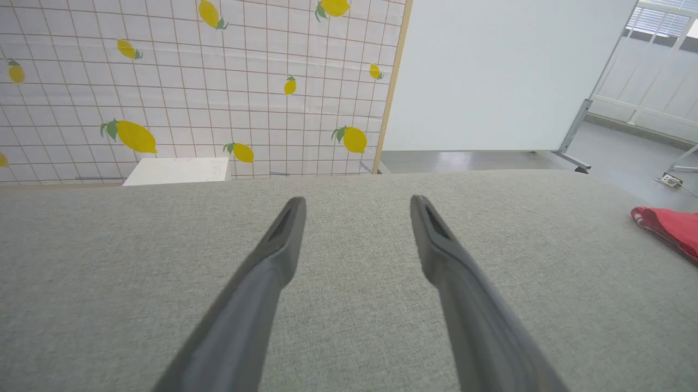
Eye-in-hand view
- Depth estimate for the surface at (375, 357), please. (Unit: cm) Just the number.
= 15
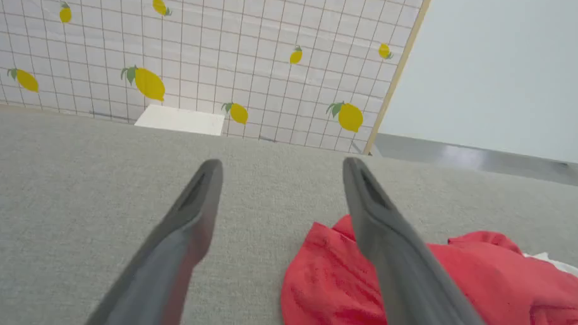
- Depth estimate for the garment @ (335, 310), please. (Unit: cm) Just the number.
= 18
